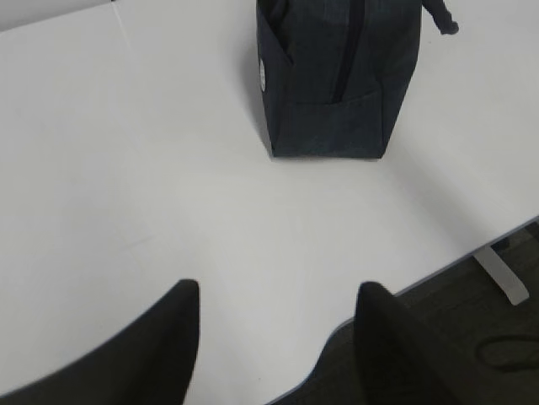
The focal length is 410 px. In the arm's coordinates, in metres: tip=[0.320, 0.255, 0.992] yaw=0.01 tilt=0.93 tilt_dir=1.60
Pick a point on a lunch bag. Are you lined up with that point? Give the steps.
Lunch bag: pixel (337, 94)
Spot straight below the gripper: (277, 397)
Error right in the picture: about 0.055 m
Error up in the picture: about 0.247 m
Picture right, in the arm's axes = (cos(yaw), sin(yaw)) = (cos(0.01), sin(0.01)) = (1.000, 0.010)
Picture up, in the arm's axes = (-sin(yaw), cos(yaw)) = (-0.010, 1.000)
Move = error right * picture right + error up * picture up = 0.055 * (1.000, 0.010) + 0.247 * (-0.010, 1.000) = (0.053, 0.248) m
Goal = tip + move = (0.320, 0.255) + (0.053, 0.248) = (0.373, 0.503) m
Length of the move = sqrt(0.053^2 + 0.248^2) = 0.254 m
Lined up (within 0.02 m)? 0.254 >= 0.02, so no
